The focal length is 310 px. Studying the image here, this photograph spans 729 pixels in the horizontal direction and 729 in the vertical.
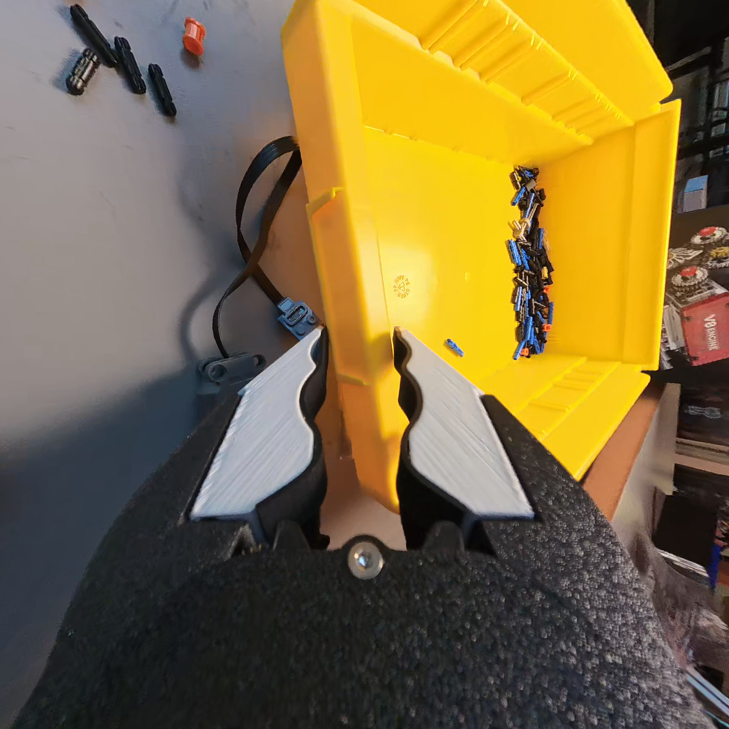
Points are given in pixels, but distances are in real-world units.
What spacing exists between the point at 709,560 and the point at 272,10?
0.874 m

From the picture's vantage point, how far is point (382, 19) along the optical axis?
0.115 metres

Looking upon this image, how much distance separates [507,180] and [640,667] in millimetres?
322

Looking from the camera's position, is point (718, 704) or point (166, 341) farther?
point (718, 704)

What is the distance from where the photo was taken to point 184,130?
0.125m

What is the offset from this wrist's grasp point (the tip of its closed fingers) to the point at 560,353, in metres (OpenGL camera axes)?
(0.210, -0.002, -0.175)

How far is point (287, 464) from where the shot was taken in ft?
0.239

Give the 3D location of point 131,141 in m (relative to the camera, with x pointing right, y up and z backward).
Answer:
(-0.088, 0.084, -0.115)

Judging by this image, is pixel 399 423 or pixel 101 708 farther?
pixel 399 423

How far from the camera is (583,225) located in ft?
0.944

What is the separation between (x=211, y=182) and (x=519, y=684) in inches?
6.90

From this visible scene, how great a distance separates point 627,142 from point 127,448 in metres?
0.401

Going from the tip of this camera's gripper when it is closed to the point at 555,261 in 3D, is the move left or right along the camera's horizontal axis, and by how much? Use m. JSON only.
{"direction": "right", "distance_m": 0.194}

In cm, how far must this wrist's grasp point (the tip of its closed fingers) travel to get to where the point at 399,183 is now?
11.0

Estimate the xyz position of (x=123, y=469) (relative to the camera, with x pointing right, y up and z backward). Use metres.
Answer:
(-0.097, -0.042, -0.123)

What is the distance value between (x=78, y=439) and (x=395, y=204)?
19.8 cm

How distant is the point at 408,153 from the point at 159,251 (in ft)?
0.523

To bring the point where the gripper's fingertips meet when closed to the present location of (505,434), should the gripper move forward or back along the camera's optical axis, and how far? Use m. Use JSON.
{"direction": "back", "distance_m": 0.071}

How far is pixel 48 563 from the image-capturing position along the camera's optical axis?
112mm

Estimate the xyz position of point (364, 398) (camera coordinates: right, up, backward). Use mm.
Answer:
(0, -15, -136)

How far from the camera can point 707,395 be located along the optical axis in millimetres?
1378

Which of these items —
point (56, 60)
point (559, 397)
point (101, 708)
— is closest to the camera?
point (101, 708)

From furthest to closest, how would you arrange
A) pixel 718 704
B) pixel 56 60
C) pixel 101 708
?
1. pixel 718 704
2. pixel 56 60
3. pixel 101 708

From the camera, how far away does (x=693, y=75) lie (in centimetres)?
305.3

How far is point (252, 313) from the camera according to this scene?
15.0cm

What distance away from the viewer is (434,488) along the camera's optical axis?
68 millimetres

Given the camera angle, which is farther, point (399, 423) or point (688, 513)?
point (688, 513)
